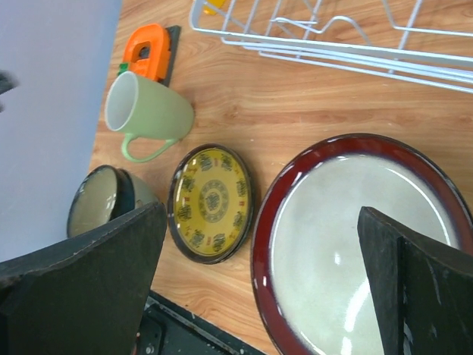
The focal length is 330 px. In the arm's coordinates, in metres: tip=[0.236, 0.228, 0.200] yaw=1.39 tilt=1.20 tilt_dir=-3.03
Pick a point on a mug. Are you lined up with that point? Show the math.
Mug: at (148, 111)
Going straight down, the gripper lands at: (391, 226)
Error right in the image: about -0.268 m
Error up in the image: about 0.153 m
Image right, in the arm's axes = (cos(yaw), sin(yaw)) = (cos(1.39), sin(1.39)) = (0.180, 0.984)
Image up, in the arm's axes = (-sin(yaw), cos(yaw)) = (-0.984, 0.180)
Move = error right * image right + error up * image up = -0.268 * (0.180, 0.984) + 0.153 * (-0.984, 0.180) = (-0.199, -0.236) m
Goal = tip + move = (0.236, 0.228) + (-0.199, -0.236) = (0.037, -0.008) m
Length of the move = sqrt((-0.199)^2 + (-0.236)^2) = 0.309 m
Lined up (within 0.02 m)? 0.309 >= 0.02, so no
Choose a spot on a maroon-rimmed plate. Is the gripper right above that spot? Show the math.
Maroon-rimmed plate: at (360, 169)
Going straight down, the gripper lands at: (391, 226)
Error right in the image: about -0.006 m
Error up in the image: about 0.046 m
Image right, in the arm's axes = (cos(yaw), sin(yaw)) = (cos(1.39), sin(1.39)) = (0.180, 0.984)
Image up, in the arm's axes = (-sin(yaw), cos(yaw)) = (-0.984, 0.180)
Move = error right * image right + error up * image up = -0.006 * (0.180, 0.984) + 0.046 * (-0.984, 0.180) = (-0.046, 0.002) m
Goal = tip + move = (0.236, 0.228) + (-0.046, 0.002) = (0.190, 0.230) m
Length of the move = sqrt((-0.046)^2 + 0.002^2) = 0.046 m
Lined up (within 0.02 m)? 0.046 >= 0.02, so no
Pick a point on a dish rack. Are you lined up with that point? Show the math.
Dish rack: at (336, 29)
Going straight down, the gripper lands at: (391, 226)
Error right in the image: about -0.040 m
Error up in the image: about 0.219 m
Image right, in the arm's axes = (cos(yaw), sin(yaw)) = (cos(1.39), sin(1.39)) = (0.180, 0.984)
Image up, in the arm's axes = (-sin(yaw), cos(yaw)) = (-0.984, 0.180)
Move = error right * image right + error up * image up = -0.040 * (0.180, 0.984) + 0.219 * (-0.984, 0.180) = (-0.223, 0.000) m
Goal = tip + move = (0.236, 0.228) + (-0.223, 0.000) = (0.013, 0.228) m
Length of the move = sqrt((-0.223)^2 + 0.000^2) = 0.223 m
Lined up (within 0.02 m)? 0.223 >= 0.02, so no
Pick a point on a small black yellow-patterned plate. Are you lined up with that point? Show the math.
Small black yellow-patterned plate: at (211, 199)
Going straight down, the gripper lands at: (391, 226)
Error right in the image: about -0.227 m
Error up in the image: about 0.044 m
Image right, in the arm's axes = (cos(yaw), sin(yaw)) = (cos(1.39), sin(1.39)) = (0.180, 0.984)
Image up, in the arm's axes = (-sin(yaw), cos(yaw)) = (-0.984, 0.180)
Move = error right * image right + error up * image up = -0.227 * (0.180, 0.984) + 0.044 * (-0.984, 0.180) = (-0.084, -0.215) m
Goal = tip + move = (0.236, 0.228) + (-0.084, -0.215) = (0.152, 0.013) m
Length of the move = sqrt((-0.084)^2 + (-0.215)^2) = 0.231 m
Lined up (within 0.02 m)? 0.231 >= 0.02, so no
